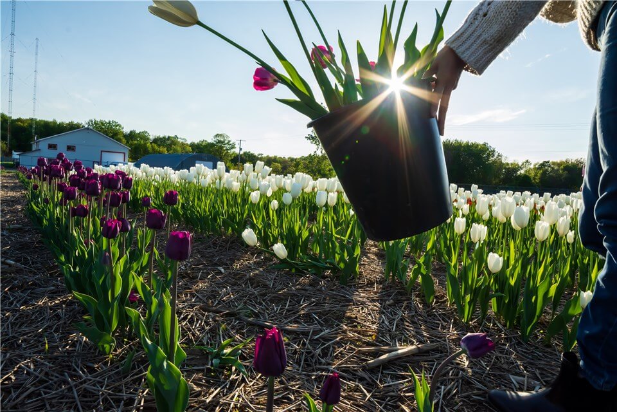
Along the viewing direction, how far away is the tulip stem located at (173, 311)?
Close to 106.6 cm.

